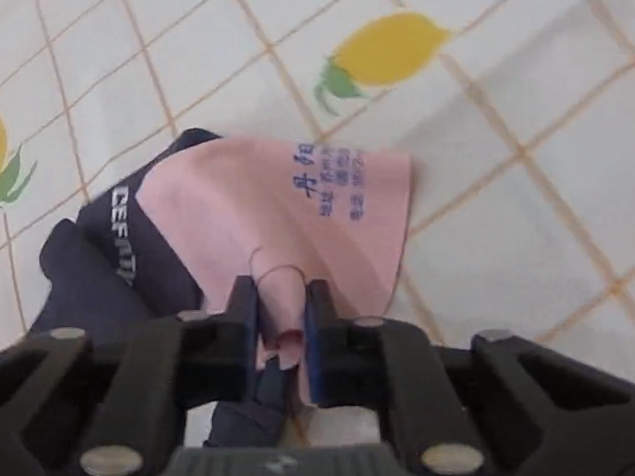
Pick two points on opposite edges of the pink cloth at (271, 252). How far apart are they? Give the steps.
Actual size ≈ 6.7 cm
Edges: (168, 242), (398, 265)
Apparent size = √((398 − 168)² + (265 − 242)²) = 231 px
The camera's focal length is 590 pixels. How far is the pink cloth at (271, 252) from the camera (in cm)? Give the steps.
Distance = focal length × actual size / apparent size = 590 × 6.7 / 231 = 17.1 cm
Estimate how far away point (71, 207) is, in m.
0.232
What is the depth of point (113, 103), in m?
0.246
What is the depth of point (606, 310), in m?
0.131
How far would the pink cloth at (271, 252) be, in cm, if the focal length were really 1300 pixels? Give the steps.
Distance = focal length × actual size / apparent size = 1300 × 6.7 / 231 = 37.7 cm
